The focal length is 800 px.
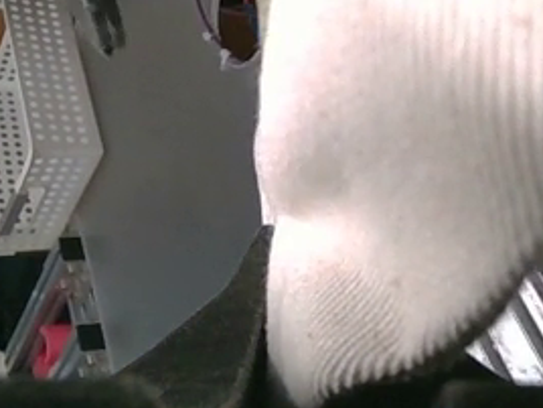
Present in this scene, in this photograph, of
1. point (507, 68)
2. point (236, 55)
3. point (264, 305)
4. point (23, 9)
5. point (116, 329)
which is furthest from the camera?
point (23, 9)

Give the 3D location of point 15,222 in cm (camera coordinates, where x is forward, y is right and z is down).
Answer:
(90.1, -28.1, 1.9)

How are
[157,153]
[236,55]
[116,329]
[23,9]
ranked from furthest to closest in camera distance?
[23,9] → [116,329] → [157,153] → [236,55]

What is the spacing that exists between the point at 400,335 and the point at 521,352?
343 mm

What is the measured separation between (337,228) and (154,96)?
27.90 inches

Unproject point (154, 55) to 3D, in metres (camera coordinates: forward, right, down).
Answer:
(0.778, -0.113, -0.145)

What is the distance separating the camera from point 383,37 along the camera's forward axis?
0.071m

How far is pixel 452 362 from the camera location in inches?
3.02

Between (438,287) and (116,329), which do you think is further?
(116,329)

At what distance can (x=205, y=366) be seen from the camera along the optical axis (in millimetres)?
83

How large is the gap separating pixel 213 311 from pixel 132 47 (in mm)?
763

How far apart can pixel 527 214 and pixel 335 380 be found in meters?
0.026

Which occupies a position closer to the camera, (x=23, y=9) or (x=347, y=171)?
(x=347, y=171)

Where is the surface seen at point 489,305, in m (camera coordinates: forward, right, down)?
(0.073, 0.020, 0.009)

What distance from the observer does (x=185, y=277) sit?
0.711 meters

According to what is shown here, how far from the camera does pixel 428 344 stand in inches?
2.99

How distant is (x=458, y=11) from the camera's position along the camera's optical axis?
6.4 centimetres

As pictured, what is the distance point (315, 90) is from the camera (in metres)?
0.081

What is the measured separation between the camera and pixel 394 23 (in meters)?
0.069

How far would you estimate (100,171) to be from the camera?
891mm

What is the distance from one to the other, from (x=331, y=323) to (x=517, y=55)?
35 mm

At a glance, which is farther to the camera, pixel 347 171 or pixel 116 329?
pixel 116 329

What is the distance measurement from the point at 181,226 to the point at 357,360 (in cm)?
64.6
